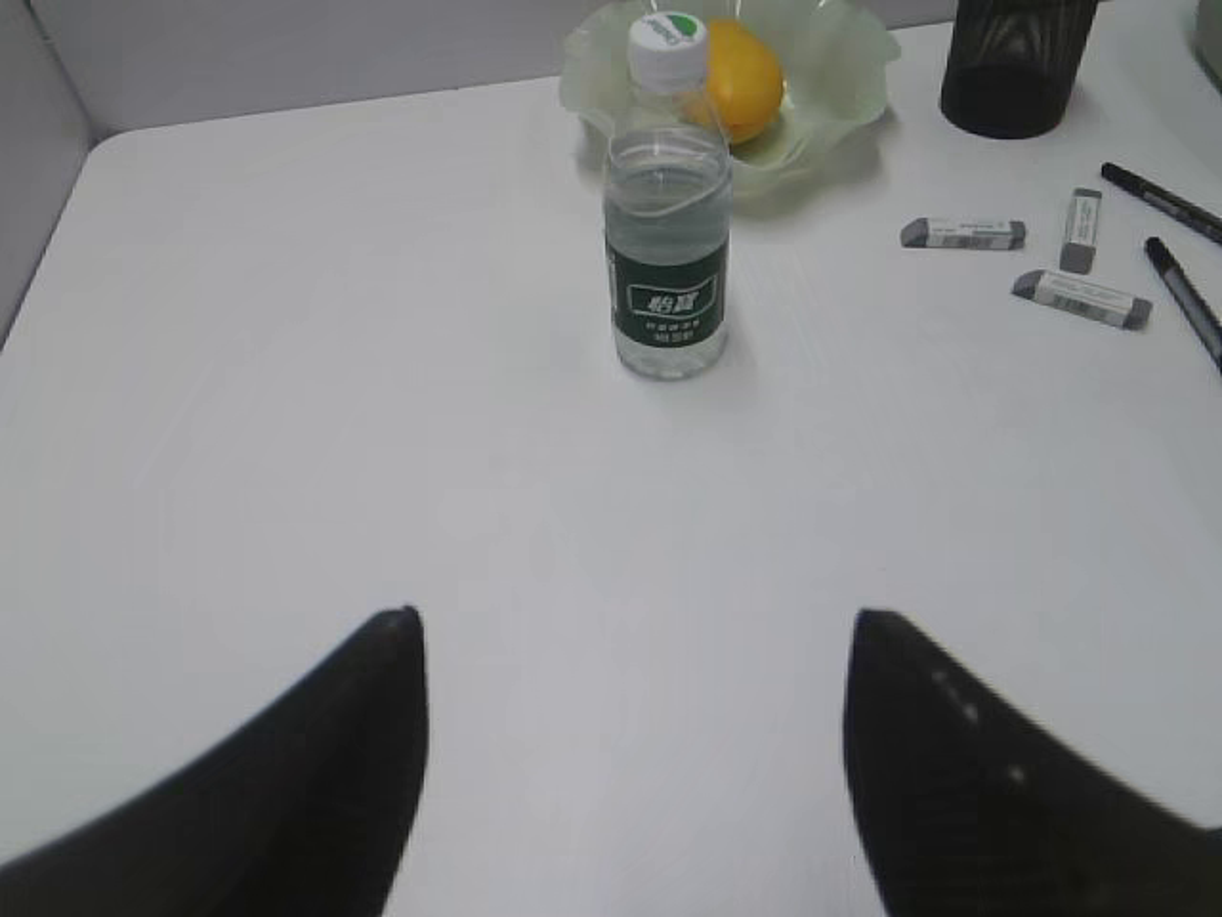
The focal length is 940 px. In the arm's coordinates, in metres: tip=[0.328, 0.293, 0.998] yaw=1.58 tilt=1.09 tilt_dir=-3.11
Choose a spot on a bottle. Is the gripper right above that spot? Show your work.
Bottle: pixel (669, 153)
Spot straight below the gripper: below the picture
Error right in the picture ≈ 0.014 m
Error up in the picture ≈ 0.297 m
Picture right, in the arm's axes = (cos(yaw), sin(yaw)) = (cos(1.58), sin(1.58)) = (-0.009, 1.000)
Picture up, in the arm's axes = (-sin(yaw), cos(yaw)) = (-1.000, -0.009)
Move = error right × picture right + error up × picture up = 0.014 × (-0.009, 1.000) + 0.297 × (-1.000, -0.009) = (-0.297, 0.011) m
Goal = tip + move = (0.328, 0.293) + (-0.297, 0.011) = (0.031, 0.304) m
Length of the move = √((-0.297)² + 0.011²) = 0.297 m
Lined up (within 0.02 m)? 0.297 ≥ 0.02, so no
